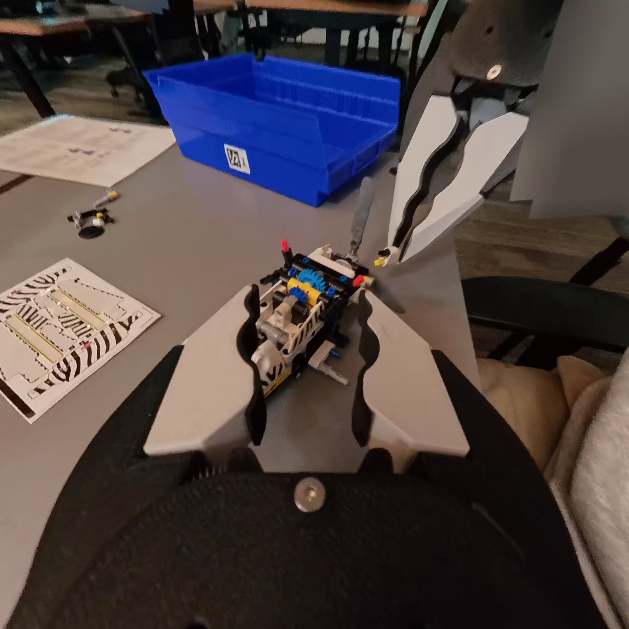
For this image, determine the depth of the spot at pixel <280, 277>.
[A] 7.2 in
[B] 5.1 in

[A] 7.2 in

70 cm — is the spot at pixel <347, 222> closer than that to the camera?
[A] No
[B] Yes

[B] Yes

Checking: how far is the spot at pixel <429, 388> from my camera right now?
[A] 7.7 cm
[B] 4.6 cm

[A] 7.7 cm

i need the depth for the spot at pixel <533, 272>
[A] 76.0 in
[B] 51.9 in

[B] 51.9 in

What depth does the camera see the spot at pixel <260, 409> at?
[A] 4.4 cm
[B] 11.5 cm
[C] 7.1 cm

[C] 7.1 cm

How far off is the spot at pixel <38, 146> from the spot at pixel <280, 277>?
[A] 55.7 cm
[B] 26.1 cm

[A] 55.7 cm

